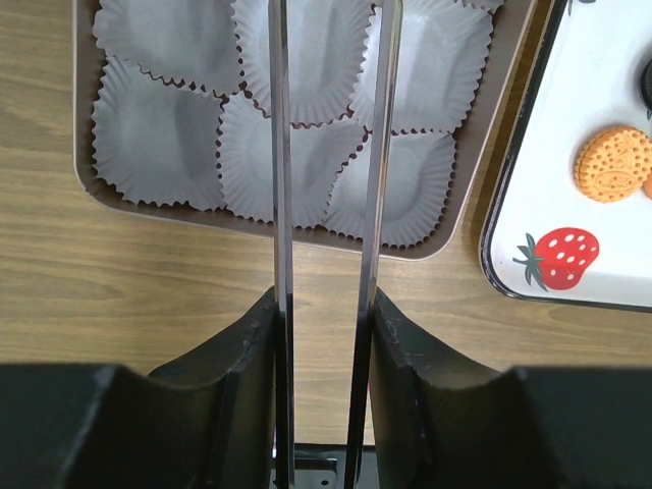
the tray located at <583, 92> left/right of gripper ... Right
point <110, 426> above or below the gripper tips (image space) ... Below
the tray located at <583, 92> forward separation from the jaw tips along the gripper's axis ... 5.6 inches
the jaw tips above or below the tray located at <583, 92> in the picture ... Below
